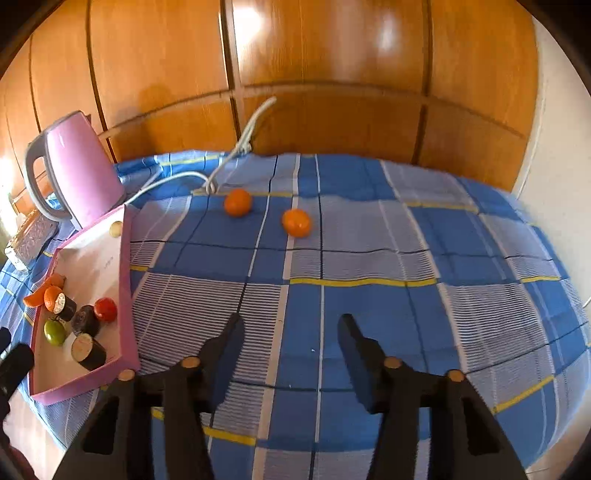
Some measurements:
| depth at the red tomato at x=105, y=309 (centimeters) | 17.5 |
| depth at the pink-rimmed tray at x=125, y=288 (centimeters) | 20.1 |
| depth at the surface at x=300, y=267 (centimeters) | 24.3 |
| depth at the surface at x=286, y=177 (centimeters) | 36.2 |
| depth at the surface at x=146, y=363 (centimeters) | 16.1 |
| depth at the surface at x=312, y=280 (centimeters) | 23.0 |
| distant one of the surface at x=154, y=292, the surface at x=110, y=356 | surface at x=154, y=292 |
